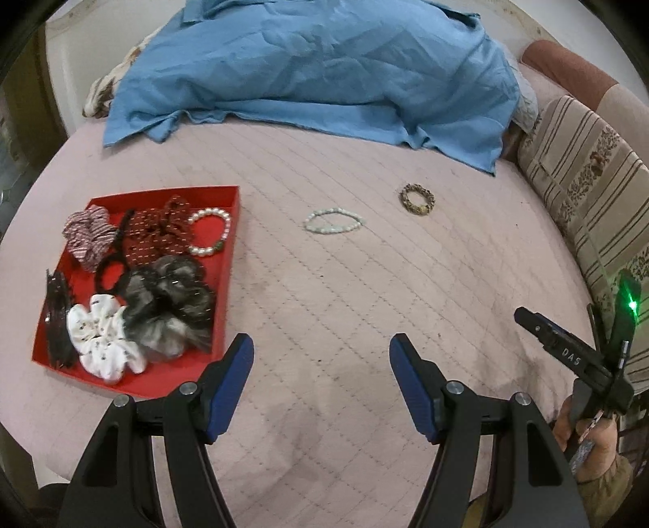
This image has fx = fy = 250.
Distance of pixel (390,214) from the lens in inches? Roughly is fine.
13 inches
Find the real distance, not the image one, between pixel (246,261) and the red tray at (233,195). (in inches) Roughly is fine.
3 inches
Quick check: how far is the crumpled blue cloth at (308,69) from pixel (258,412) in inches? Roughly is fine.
21 inches
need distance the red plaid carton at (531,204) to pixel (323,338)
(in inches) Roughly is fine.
Not visible
